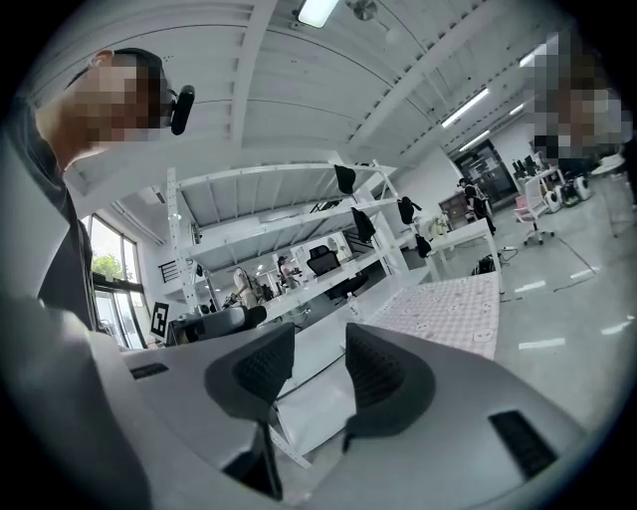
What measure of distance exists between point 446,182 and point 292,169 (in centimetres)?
486.7

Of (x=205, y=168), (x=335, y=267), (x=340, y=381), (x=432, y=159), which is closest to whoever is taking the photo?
(x=340, y=381)

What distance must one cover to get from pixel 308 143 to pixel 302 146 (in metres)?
0.154

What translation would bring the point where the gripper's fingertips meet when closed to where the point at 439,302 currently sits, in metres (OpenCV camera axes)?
(0.672, 0.226, 0.574)

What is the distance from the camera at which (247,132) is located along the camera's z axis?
141.6 centimetres

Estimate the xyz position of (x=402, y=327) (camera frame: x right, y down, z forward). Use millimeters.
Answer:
(427, 387, 668)

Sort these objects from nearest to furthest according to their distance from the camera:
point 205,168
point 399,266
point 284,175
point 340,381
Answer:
point 340,381, point 284,175, point 205,168, point 399,266

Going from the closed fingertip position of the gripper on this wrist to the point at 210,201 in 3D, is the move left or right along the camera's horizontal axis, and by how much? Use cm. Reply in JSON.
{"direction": "left", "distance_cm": 77.9}

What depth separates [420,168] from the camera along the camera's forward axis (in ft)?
12.658

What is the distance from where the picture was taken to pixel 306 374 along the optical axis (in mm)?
646

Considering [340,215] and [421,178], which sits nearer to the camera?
[340,215]

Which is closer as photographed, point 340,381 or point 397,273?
point 340,381

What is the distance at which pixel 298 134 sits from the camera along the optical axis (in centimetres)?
179.7

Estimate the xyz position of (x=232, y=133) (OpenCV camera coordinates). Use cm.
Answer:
(-94.6, -128.3, 124.7)

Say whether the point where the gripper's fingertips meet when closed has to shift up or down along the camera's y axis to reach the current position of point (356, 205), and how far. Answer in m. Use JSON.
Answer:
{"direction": "up", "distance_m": 0.427}

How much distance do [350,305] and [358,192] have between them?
164.8 centimetres

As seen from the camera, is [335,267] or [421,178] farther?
[421,178]

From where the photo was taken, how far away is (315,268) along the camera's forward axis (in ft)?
7.304

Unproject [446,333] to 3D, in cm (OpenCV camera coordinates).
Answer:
(51.2, 32.8, 45.4)

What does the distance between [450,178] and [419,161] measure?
1.106 meters

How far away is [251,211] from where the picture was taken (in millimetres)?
1343

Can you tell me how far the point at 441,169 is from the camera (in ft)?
11.228

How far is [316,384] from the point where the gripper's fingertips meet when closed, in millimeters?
718

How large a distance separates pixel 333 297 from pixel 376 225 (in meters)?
1.124

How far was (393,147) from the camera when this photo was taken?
9.642ft

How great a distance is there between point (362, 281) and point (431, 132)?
389.2 centimetres

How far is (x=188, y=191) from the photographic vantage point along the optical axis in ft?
2.353
